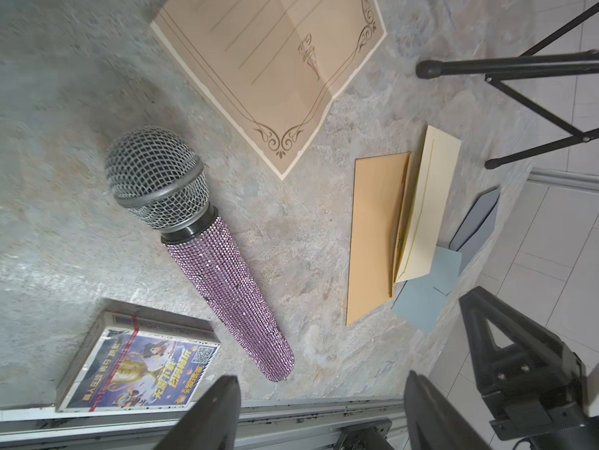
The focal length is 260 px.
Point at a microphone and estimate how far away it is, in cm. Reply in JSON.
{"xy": [154, 168], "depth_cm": 13.8}
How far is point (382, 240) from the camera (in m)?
0.373
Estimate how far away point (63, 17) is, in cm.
13.0
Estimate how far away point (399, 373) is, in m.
0.568
